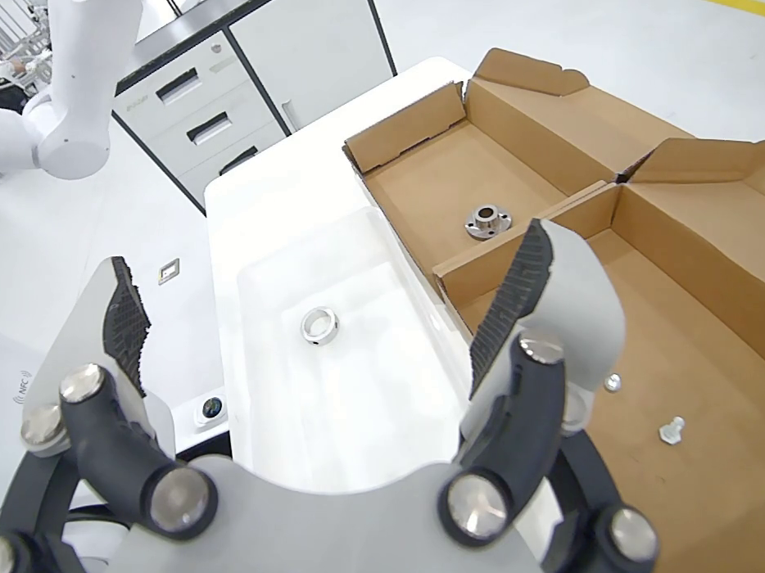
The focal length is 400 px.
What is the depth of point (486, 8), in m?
2.281
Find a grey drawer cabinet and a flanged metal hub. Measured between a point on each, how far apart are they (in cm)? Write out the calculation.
Grey drawer cabinet: at (255, 87), depth ≈ 106.6 cm
Flanged metal hub: at (485, 220), depth ≈ 48.9 cm
Gap across the image ≈ 55.4 cm
Depth gap = 106.6 − 48.9 = 57.7 cm
Total distance = √(gap across the image² + depth gap²) = √(55.4² + 57.7²) = 80.0 cm
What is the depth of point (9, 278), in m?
2.459
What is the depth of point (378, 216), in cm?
49.4
